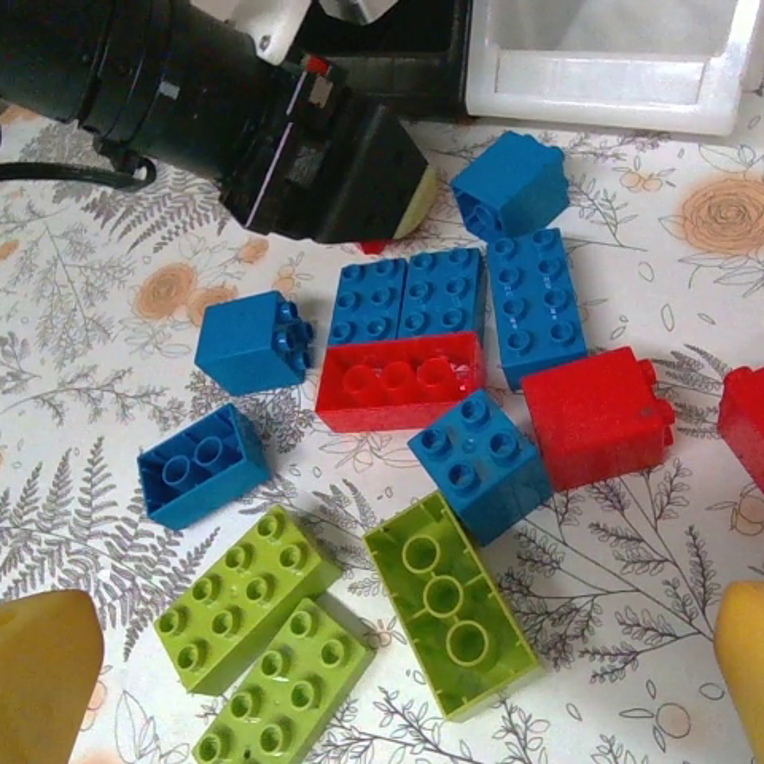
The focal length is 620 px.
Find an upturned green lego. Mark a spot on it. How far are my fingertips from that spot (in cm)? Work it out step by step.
Where the fingertips would meet: at (408, 618), depth ≈ 9.3 cm
Upturned green lego: at (452, 611), depth ≈ 19.2 cm
Forward = object depth - fingertip depth = 19.2 - 9.3 = 9.9 cm
Right of the fingertips ≈ 1.5 cm
Down from the fingertips ≈ 3.6 cm
Straight-line distance = √(forward² + right² + down²) = √(9.9² + 1.5² + 3.6²) = 10.6 cm
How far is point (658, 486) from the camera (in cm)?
21.2
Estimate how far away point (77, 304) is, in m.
0.378
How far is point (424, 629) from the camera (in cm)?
19.7
